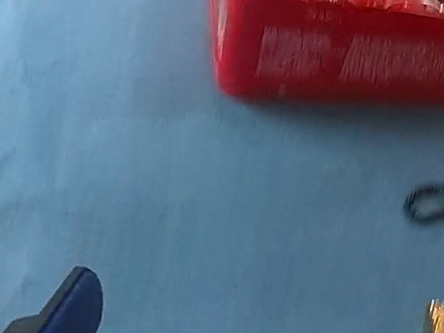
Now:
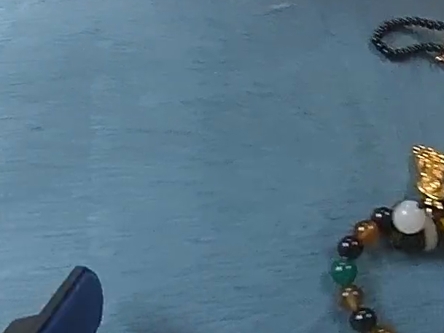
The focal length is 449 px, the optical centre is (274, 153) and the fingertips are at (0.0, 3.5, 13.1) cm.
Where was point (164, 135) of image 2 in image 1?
[225, 283]
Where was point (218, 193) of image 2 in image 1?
out of view
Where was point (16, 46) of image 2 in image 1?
[87, 177]
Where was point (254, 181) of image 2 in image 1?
[301, 332]
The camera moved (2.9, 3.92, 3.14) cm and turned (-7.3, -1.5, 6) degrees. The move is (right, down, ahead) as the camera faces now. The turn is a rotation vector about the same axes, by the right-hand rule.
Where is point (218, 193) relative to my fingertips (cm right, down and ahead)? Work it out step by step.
Match in image 1: out of view, so can't triangulate
Depth by eye: about 14.5 cm
Right of the camera = (x - centre x) * depth / focal length = (218 - 274) * 14.5 / 449 = -1.8 cm
Down from the camera = (y - centre y) * depth / focal length = (193 - 153) * 14.5 / 449 = 1.3 cm
From the fingertips = (right, down, depth) - fingertips = (-1.8, 1.3, 14.5) - (0.0, 3.5, 13.1) = (-1.8, -2.2, 1.4) cm
Between the fingers? no
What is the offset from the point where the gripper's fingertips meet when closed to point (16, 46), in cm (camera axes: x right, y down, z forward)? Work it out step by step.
Match in image 1: (87, 177)
Lens distortion: too large to triangulate
Depth by eye: about 16.5 cm
Right of the camera: about -11.0 cm
Down from the camera: about -4.6 cm
From the fingertips = (right, down, depth) - fingertips = (-11.0, -4.6, 16.5) - (0.0, 3.5, 13.1) = (-11.0, -8.1, 3.4) cm
Between the fingers? no
